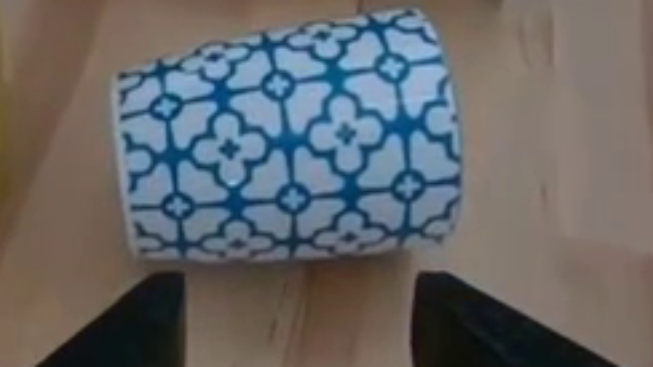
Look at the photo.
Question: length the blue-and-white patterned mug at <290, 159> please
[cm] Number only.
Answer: 10.5

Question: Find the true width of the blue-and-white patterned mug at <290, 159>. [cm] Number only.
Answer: 7.5

